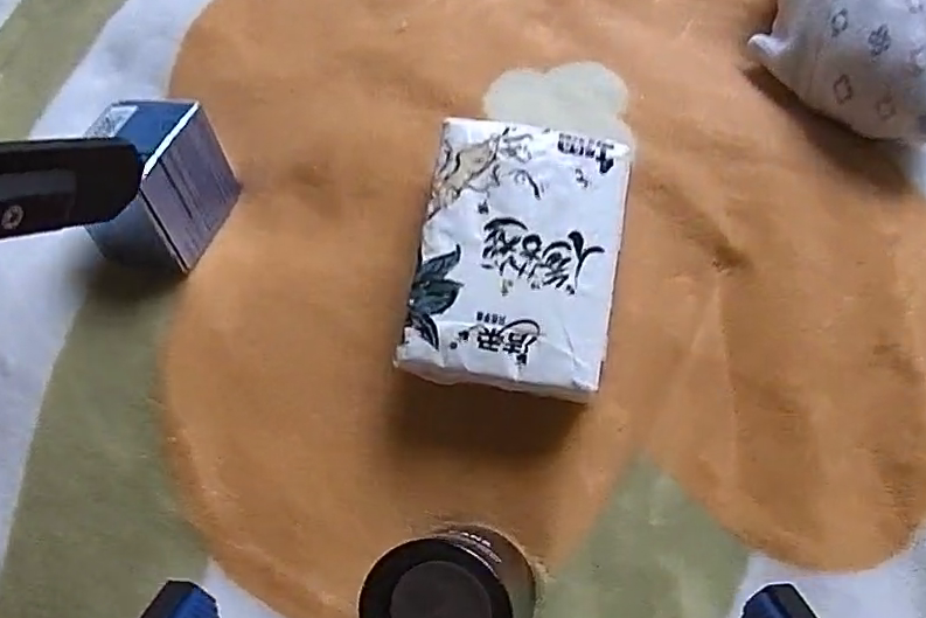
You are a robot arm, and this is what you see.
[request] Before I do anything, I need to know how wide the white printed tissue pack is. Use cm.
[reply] 4.6 cm.
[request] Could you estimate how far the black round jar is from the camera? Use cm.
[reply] 14.8 cm.
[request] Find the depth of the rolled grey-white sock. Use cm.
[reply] 16.5 cm.
